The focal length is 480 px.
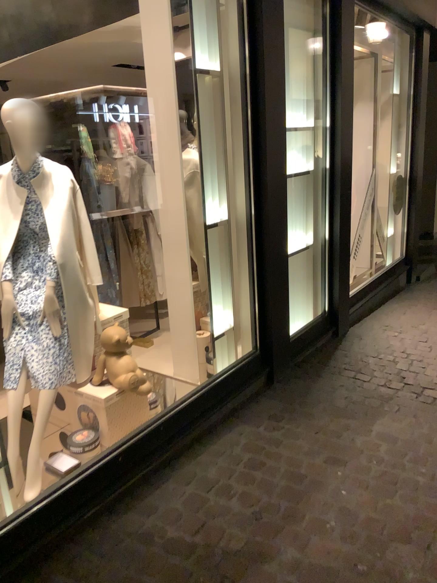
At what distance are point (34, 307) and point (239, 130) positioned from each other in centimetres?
143

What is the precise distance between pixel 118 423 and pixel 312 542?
117 cm

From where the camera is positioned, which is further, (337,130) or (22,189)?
(337,130)

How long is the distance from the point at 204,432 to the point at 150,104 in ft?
6.59

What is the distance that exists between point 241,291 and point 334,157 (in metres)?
1.30

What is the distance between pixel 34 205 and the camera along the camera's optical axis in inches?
94.0

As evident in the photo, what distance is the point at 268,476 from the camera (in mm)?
2119

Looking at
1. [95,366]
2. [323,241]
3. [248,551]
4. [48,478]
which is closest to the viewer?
[248,551]

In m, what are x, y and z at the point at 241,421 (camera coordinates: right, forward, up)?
(0.13, 2.57, -0.72)

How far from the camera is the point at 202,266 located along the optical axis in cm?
330

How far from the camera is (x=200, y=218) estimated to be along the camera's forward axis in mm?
3359

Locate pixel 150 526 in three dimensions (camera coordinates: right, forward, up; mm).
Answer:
(-258, 1848, -923)

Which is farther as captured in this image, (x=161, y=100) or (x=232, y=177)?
(x=161, y=100)

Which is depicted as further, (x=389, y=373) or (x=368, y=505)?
(x=389, y=373)

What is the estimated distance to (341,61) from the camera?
3266 mm

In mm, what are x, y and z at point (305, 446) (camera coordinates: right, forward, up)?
(424, 2340, -782)

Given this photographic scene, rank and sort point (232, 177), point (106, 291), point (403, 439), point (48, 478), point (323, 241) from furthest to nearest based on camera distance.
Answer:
point (323, 241) → point (106, 291) → point (232, 177) → point (403, 439) → point (48, 478)

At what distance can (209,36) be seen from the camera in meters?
2.66

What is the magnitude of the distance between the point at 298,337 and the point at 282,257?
0.80 m

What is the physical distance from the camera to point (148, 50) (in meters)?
2.91

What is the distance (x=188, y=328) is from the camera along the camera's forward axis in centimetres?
336

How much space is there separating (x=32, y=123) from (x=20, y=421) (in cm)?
148

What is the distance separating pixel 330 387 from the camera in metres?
2.97
